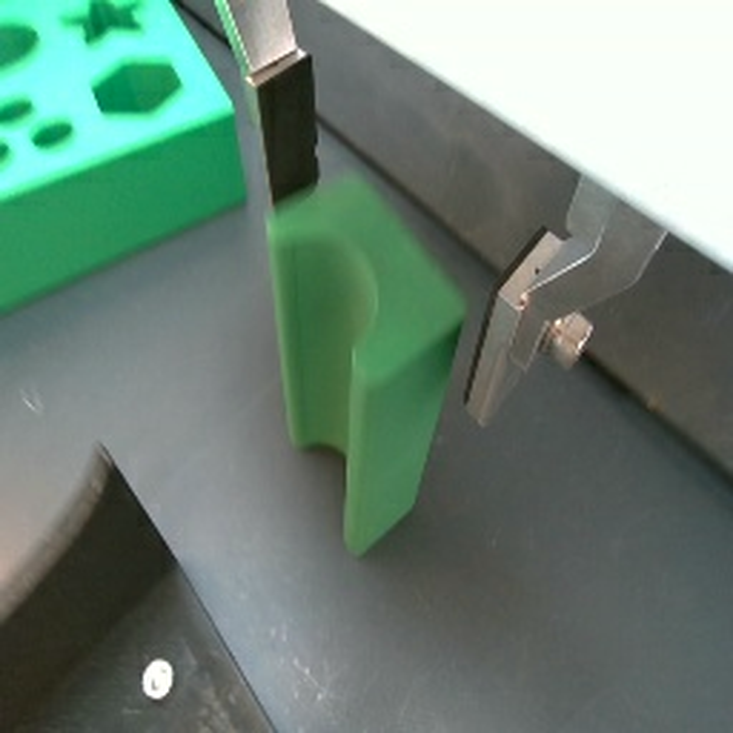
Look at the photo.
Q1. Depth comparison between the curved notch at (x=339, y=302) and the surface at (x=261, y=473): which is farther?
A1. The surface at (x=261, y=473)

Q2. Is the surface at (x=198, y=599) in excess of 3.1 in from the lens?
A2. Yes

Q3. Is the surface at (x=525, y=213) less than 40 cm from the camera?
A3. Yes

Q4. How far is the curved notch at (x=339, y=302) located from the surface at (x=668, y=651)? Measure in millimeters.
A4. ~173 mm

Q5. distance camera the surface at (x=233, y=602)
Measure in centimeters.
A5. ~18.5 cm

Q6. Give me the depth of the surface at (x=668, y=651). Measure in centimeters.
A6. ~18.3 cm

